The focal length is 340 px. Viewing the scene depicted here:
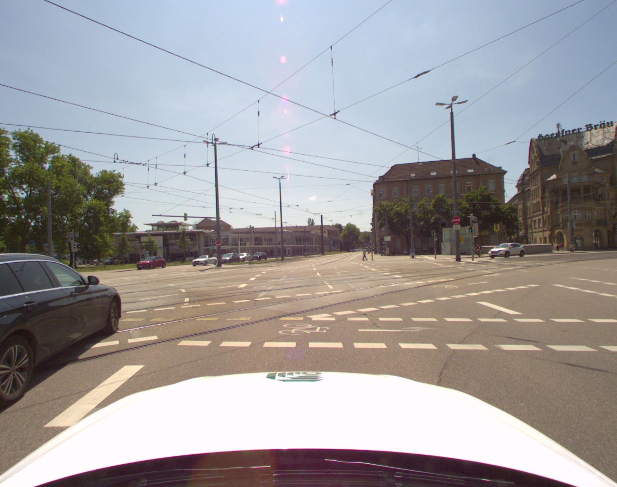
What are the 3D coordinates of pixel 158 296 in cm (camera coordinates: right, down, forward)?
(-518, 181, 1126)

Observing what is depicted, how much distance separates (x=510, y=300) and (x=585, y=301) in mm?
1703

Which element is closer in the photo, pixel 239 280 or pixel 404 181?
pixel 239 280

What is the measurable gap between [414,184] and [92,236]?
60.9 m

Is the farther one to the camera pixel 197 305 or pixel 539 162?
pixel 539 162

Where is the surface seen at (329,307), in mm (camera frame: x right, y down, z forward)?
(493, 1559, 8386)

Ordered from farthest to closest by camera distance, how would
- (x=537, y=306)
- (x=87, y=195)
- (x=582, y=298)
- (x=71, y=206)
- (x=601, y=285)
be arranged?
(x=87, y=195)
(x=71, y=206)
(x=601, y=285)
(x=582, y=298)
(x=537, y=306)

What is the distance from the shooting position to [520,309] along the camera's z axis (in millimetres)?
8014

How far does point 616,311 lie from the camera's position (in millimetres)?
7734

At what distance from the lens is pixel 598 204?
66.9 metres

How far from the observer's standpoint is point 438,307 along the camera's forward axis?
27.4ft

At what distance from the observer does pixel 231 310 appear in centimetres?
817

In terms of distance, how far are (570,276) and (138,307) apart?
1701 cm

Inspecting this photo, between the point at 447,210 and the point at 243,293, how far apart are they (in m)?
66.9

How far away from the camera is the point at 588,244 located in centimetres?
6455

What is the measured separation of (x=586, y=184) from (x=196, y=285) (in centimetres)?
7501

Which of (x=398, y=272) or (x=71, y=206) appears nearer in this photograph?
(x=398, y=272)

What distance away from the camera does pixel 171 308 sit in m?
8.66

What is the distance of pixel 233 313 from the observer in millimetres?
7744

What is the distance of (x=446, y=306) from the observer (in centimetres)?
847

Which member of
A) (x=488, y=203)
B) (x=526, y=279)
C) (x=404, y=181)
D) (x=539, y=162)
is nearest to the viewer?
(x=526, y=279)

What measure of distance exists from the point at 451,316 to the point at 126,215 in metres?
63.1

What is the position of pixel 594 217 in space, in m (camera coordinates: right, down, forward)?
(51.50, -4.60, 64.45)
